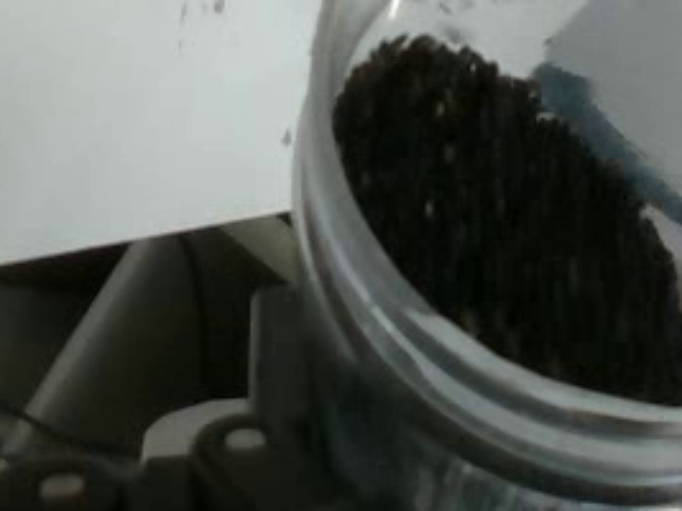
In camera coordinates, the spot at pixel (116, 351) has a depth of 148cm.
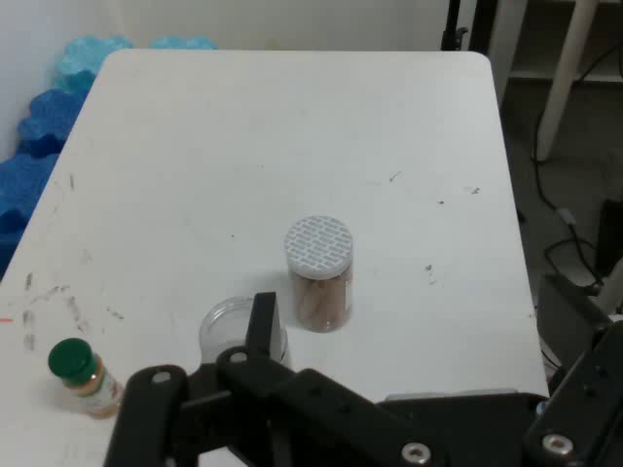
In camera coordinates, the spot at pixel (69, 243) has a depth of 71cm.
